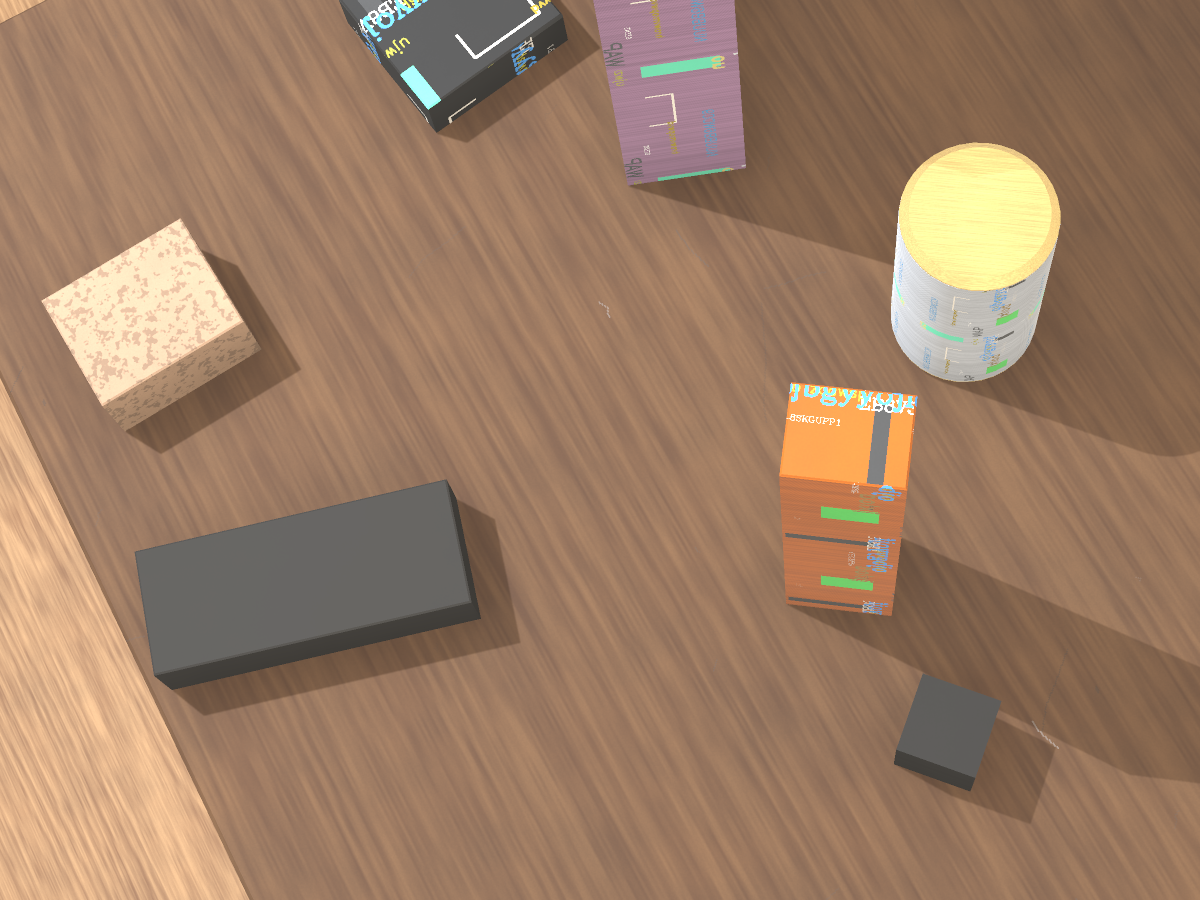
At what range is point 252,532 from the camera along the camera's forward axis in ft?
3.460

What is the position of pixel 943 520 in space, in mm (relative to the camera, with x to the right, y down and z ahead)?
(154, 32, 1062)

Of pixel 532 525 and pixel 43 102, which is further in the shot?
pixel 43 102

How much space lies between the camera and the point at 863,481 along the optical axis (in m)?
0.866

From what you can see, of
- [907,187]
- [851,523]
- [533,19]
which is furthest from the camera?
[533,19]

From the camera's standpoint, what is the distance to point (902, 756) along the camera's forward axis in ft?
3.303

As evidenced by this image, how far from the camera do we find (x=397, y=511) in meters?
1.052

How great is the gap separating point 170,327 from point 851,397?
14.00 inches

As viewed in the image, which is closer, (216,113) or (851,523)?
(851,523)

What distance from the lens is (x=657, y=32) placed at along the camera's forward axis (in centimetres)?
98.2

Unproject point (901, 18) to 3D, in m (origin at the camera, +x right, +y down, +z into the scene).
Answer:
(0.145, -0.207, 1.138)

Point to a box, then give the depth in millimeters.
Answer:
(151, 325), 1082 millimeters

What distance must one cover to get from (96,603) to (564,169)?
0.820 m

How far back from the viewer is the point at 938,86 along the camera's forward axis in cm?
112.6

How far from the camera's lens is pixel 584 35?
3.774 ft

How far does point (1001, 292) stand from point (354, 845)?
1.208ft

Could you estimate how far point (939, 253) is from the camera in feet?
3.182

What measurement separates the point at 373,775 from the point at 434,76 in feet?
1.079
